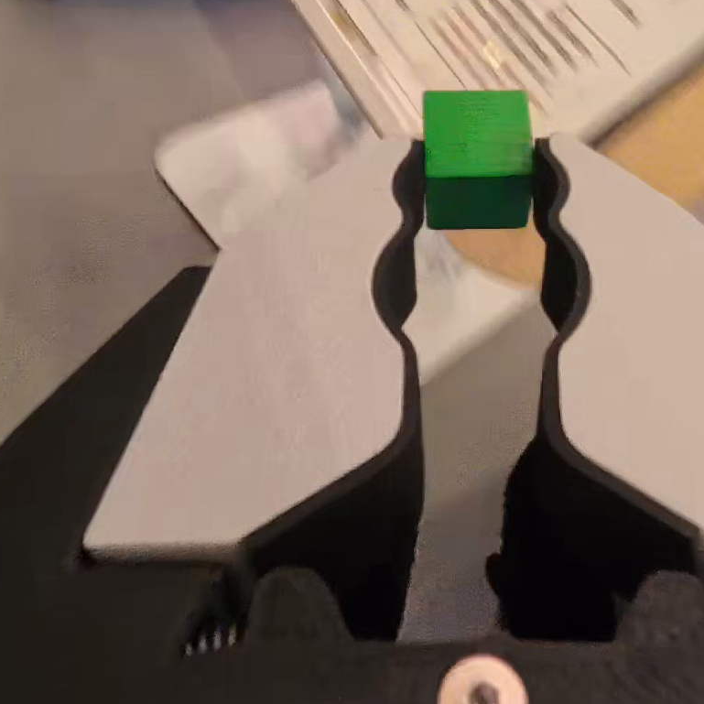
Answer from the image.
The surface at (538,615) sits 36.7 centimetres from the camera.
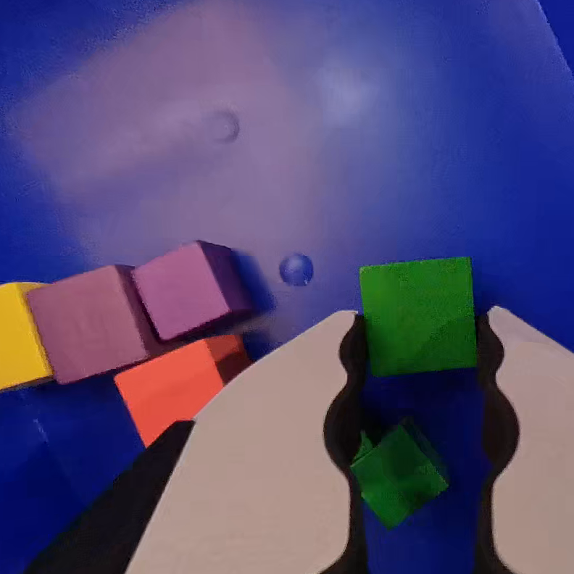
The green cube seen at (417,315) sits 13.1 centimetres from the camera.
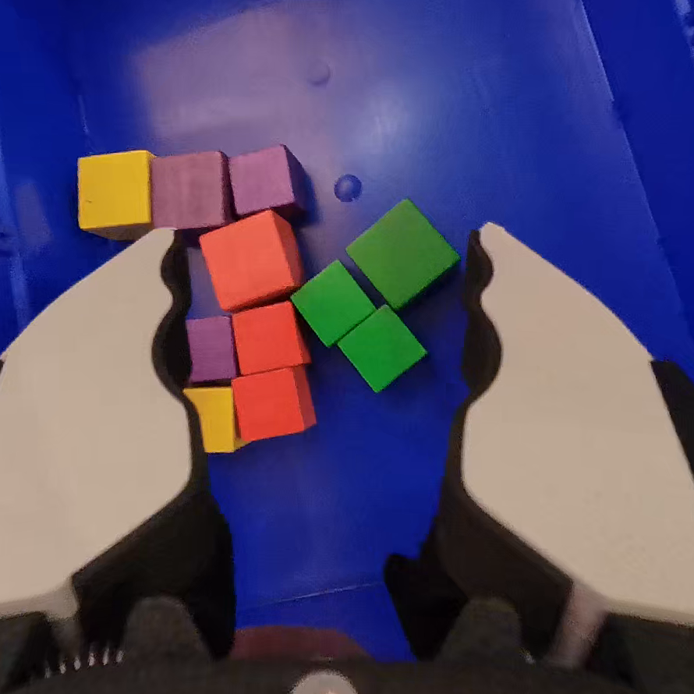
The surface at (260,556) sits 22.3 centimetres from the camera.
